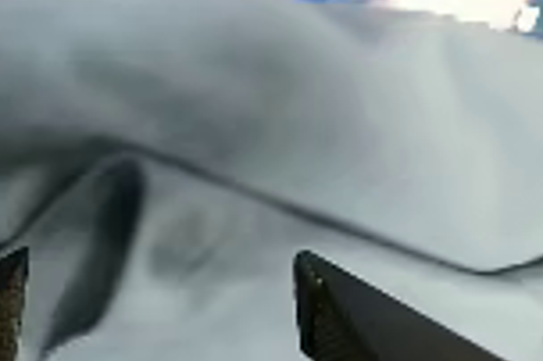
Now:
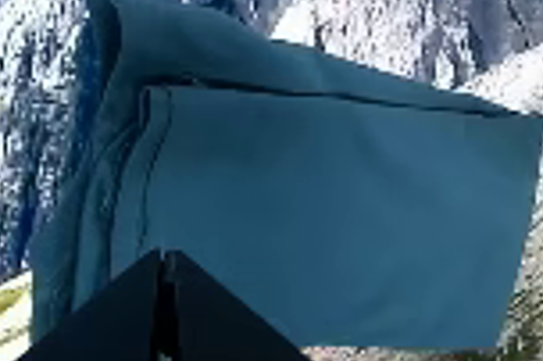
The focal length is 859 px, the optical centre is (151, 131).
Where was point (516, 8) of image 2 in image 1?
out of view
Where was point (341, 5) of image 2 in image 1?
out of view
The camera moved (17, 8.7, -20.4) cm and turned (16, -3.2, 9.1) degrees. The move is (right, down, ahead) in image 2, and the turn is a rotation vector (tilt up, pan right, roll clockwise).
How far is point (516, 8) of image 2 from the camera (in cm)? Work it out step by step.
Same point in image 1: out of view, so can't triangulate
Estimated depth ≈ 59.9 cm
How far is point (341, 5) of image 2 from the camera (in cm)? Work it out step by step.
Same point in image 1: out of view, so can't triangulate
Estimated depth ≈ 53.7 cm
